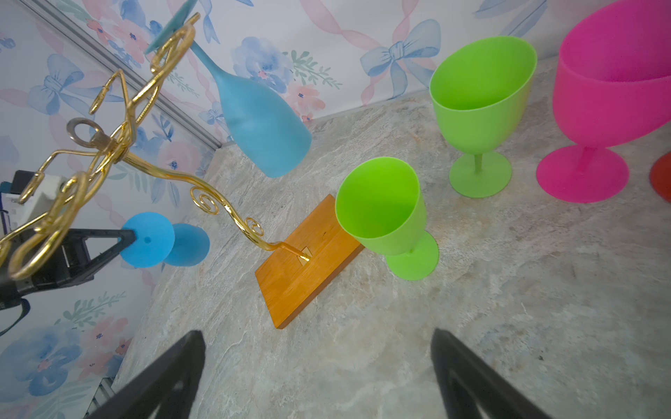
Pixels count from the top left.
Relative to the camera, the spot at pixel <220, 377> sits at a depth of forty-three centimetres.
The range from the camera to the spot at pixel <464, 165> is thirty-five centimetres.
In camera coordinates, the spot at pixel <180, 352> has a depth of seven centimetres.
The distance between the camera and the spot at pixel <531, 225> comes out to twenty-nine centimetres.
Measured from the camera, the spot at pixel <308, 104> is sixty centimetres away.
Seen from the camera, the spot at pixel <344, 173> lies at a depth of forty-eight centimetres.
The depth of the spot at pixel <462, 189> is thirty-four centimetres.
